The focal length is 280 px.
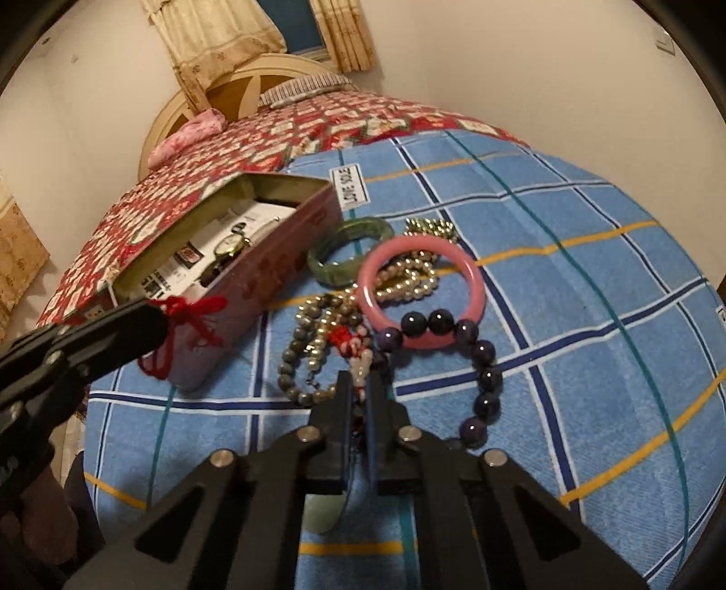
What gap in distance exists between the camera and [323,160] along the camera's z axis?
33.6cm

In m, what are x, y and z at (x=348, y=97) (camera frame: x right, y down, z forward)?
(-0.024, -0.976, 1.006)

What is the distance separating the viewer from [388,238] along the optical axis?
7.47 inches

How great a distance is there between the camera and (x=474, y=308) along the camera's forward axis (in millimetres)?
152

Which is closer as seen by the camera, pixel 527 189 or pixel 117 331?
pixel 117 331

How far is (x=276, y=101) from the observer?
1406 millimetres

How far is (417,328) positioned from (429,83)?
250.4 centimetres

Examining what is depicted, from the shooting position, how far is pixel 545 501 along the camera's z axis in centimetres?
4.4

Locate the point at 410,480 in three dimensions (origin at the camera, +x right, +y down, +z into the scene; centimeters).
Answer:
(1.6, 4.6, 6.4)

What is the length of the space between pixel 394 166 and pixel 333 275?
188 millimetres

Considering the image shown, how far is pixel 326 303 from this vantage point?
17.1cm

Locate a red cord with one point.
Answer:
(195,318)

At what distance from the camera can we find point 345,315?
0.165m

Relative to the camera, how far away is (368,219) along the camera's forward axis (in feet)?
0.700

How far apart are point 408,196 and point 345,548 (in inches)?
10.87

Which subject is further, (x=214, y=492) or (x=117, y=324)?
(x=117, y=324)

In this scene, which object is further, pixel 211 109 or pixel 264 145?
pixel 211 109

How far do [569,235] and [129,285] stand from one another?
0.410 m

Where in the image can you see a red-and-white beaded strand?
(359, 359)
